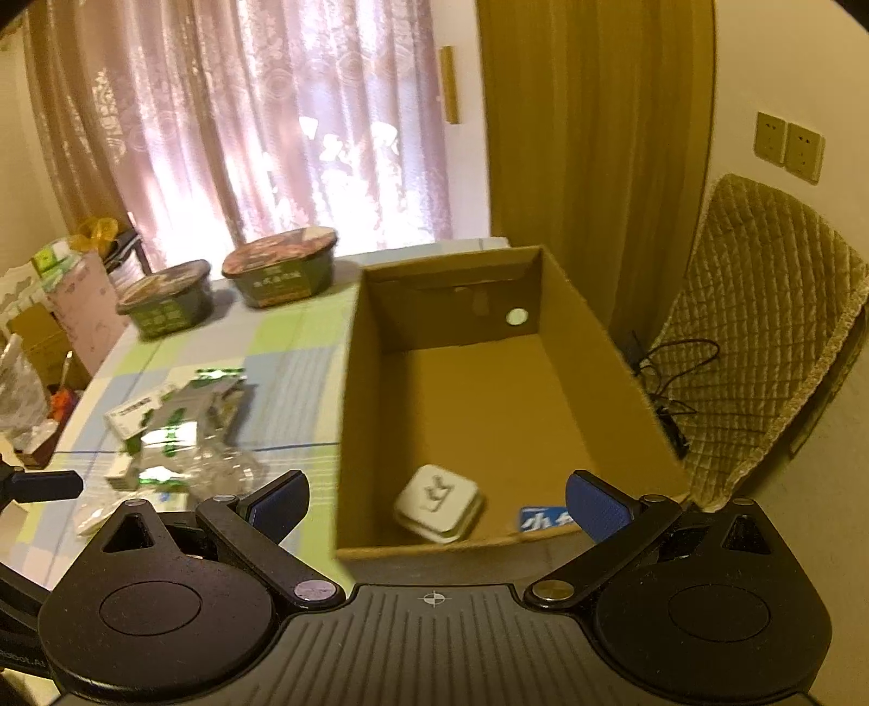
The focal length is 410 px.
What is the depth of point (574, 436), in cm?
40.0
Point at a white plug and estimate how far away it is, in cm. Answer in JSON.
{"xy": [439, 503], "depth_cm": 32.7}
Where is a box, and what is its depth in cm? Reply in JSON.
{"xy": [489, 413], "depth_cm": 43.5}
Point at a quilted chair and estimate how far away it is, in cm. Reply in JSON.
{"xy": [761, 337], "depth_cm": 52.9}
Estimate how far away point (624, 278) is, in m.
0.842
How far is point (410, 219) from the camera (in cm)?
155.4
